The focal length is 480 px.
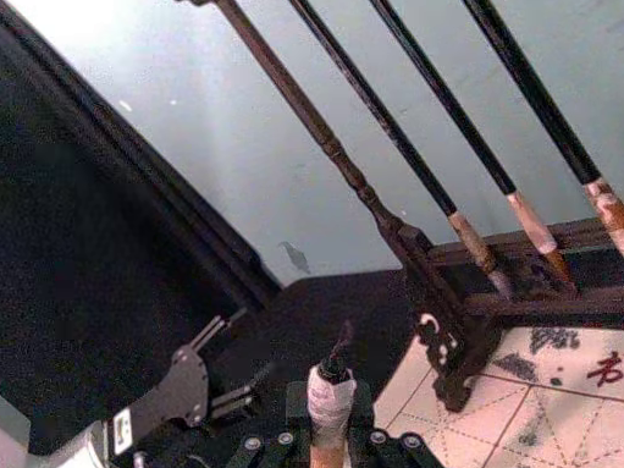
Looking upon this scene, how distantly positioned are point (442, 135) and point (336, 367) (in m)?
0.33

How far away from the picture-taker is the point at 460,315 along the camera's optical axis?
345 millimetres

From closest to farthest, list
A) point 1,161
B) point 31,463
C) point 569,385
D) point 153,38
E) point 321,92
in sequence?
point 569,385 < point 31,463 < point 321,92 < point 153,38 < point 1,161

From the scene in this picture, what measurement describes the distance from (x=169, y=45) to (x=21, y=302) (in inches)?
20.51

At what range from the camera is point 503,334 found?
37.6cm

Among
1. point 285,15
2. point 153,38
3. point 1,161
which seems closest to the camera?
point 285,15

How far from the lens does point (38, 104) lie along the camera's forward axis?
0.86 m

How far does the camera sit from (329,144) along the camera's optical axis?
1.049 ft

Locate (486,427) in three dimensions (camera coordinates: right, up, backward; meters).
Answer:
(0.116, -0.128, -0.317)

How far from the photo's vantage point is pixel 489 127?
38.6cm

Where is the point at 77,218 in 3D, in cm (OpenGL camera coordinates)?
(-42.6, 2.9, -86.5)

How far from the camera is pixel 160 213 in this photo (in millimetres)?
902

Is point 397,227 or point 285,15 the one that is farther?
point 285,15

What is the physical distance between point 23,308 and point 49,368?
114mm

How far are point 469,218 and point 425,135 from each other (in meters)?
0.09

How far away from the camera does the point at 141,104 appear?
813mm

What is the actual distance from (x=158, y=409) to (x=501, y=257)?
27.4cm

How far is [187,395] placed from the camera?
14.34 inches

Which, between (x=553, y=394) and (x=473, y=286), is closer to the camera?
(x=553, y=394)

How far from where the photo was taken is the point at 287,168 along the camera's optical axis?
0.65 m

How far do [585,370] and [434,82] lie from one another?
0.680 ft

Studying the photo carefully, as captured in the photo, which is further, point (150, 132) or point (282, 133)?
point (150, 132)

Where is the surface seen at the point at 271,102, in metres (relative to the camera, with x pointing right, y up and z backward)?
(-0.047, 0.155, -0.567)
